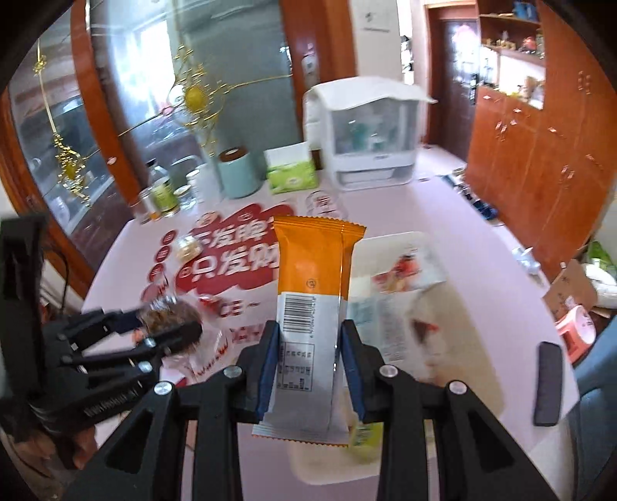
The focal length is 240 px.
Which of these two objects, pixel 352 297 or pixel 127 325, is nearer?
pixel 127 325

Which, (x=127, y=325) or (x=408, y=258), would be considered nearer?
(x=127, y=325)

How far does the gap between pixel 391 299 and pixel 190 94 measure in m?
0.736

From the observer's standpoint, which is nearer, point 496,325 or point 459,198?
point 496,325

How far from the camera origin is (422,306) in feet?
0.983

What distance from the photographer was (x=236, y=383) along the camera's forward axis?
71 millimetres

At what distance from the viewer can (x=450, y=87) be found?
6.286 feet

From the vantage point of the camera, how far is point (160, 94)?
0.461 m

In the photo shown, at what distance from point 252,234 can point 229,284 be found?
146 mm

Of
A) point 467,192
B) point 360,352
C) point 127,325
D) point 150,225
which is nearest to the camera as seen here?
point 360,352

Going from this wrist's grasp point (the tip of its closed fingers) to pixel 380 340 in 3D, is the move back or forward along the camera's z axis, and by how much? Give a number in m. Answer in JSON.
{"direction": "forward", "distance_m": 0.148}

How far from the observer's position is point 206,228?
58.4cm

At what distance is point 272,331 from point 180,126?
75.0cm

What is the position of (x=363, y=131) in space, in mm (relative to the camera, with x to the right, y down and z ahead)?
(134, -329, 504)

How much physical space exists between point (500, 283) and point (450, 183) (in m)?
1.929

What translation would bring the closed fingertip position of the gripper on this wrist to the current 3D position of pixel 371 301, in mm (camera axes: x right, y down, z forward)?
(89, 16, 201)

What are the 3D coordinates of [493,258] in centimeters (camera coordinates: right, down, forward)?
(40.6, -1.5, 40.3)

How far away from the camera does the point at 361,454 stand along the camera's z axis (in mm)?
207

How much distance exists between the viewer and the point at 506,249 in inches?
16.32

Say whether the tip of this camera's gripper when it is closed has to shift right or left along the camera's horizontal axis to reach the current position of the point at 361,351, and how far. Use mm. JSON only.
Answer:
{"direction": "right", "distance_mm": 21}

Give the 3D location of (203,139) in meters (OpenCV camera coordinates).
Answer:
(-0.332, -0.394, 0.610)

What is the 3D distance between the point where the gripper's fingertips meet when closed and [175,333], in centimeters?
8.8

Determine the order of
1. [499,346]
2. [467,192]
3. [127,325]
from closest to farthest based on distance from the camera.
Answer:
[127,325] → [499,346] → [467,192]

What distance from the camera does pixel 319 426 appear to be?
101 mm

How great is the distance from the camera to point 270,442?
249mm

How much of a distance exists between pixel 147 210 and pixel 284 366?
0.789 meters

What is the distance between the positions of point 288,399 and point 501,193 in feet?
7.126
